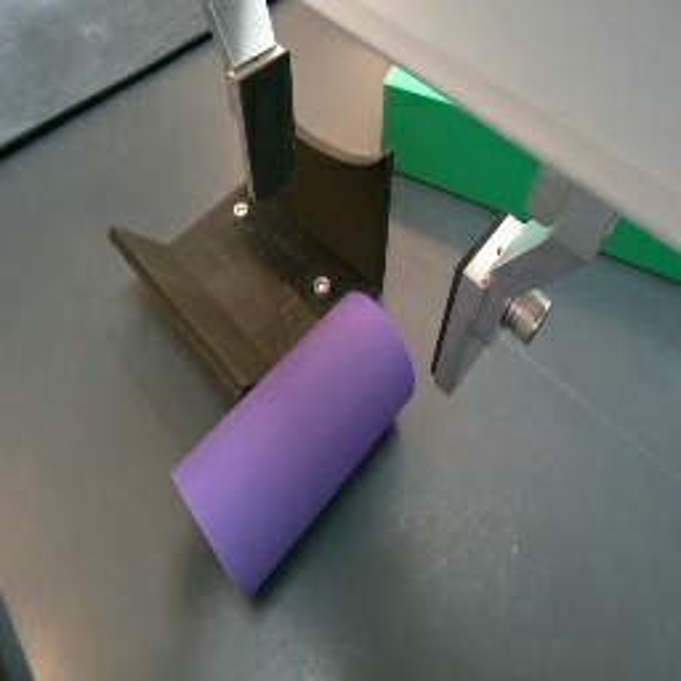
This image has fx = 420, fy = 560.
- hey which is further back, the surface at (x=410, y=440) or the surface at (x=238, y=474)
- the surface at (x=410, y=440)
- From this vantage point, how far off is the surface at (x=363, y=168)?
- approx. 208 mm
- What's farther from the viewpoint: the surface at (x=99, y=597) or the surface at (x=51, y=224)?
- the surface at (x=51, y=224)
